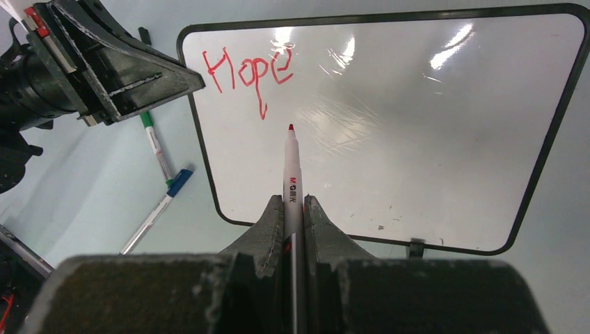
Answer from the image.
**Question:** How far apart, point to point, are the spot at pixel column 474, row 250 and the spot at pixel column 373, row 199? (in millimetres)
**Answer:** It comes to 99 millimetres.

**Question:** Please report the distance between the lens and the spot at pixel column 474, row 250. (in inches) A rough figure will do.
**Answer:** Its depth is about 10 inches.

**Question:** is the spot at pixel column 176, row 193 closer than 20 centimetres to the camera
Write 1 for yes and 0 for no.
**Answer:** 0

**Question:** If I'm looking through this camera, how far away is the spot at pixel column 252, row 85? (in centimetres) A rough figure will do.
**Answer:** Roughly 25 centimetres.

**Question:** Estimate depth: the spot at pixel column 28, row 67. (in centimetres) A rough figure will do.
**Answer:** The spot at pixel column 28, row 67 sits about 25 centimetres away.

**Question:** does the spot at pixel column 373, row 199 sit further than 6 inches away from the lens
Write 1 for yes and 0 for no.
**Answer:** 1

